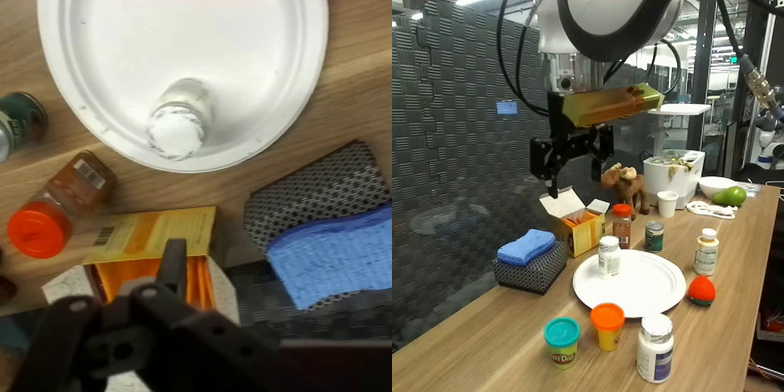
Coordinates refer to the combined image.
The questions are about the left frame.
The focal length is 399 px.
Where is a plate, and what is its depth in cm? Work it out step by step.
Location: (78, 65)
Edge pixels: (57, 86), (315, 86)
Apparent size = 315 − 57 = 258 px
Actual size ≈ 21.0 cm
Distance = focal length × actual size ÷ apparent size = 399 × 21.0 ÷ 258 = 32.5 cm
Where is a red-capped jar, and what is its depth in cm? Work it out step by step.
Location: (53, 209)
Edge pixels: (42, 187), (76, 222)
Apparent size = √((76 − 42)² + (222 − 187)²) = 49 px
Actual size ≈ 3.8 cm
Distance = focal length × actual size ÷ apparent size = 399 × 3.8 ÷ 49 = 30.9 cm
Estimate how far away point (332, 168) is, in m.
0.321
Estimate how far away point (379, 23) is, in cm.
30.3
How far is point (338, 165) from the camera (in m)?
0.320
